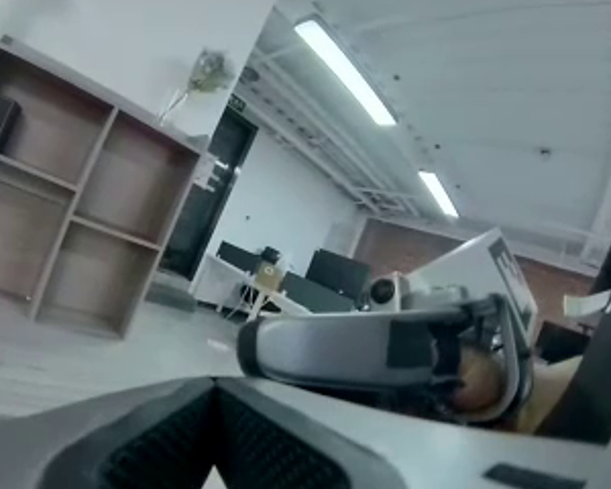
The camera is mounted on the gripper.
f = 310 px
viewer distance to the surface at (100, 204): 646 mm
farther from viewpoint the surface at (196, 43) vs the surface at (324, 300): the surface at (324, 300)
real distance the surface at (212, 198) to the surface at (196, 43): 3163 mm
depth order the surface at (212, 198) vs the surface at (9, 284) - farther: the surface at (212, 198)
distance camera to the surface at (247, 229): 4363 mm
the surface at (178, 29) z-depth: 684 mm
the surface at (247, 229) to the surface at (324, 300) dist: 2038 mm
